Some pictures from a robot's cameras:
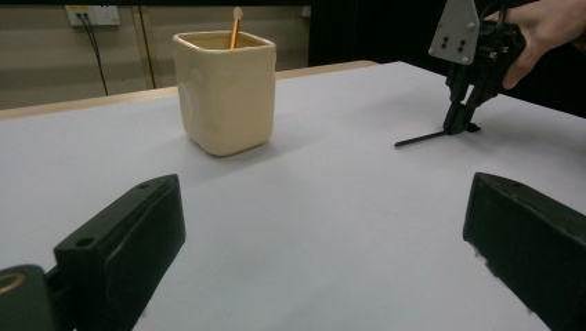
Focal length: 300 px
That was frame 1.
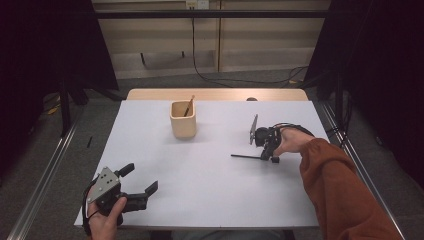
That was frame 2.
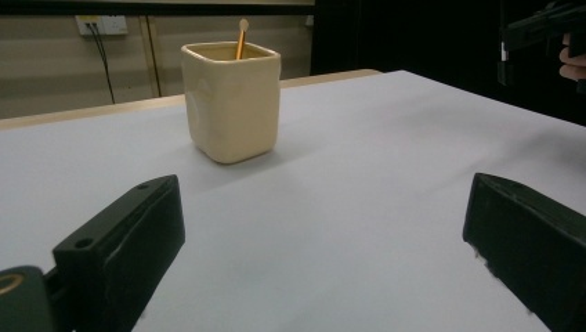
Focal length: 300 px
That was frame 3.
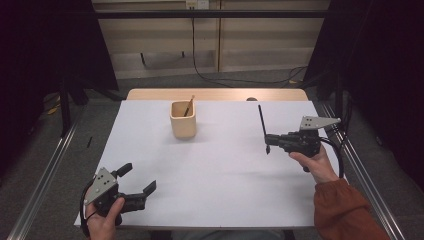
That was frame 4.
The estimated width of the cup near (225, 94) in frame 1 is 3.8 in.
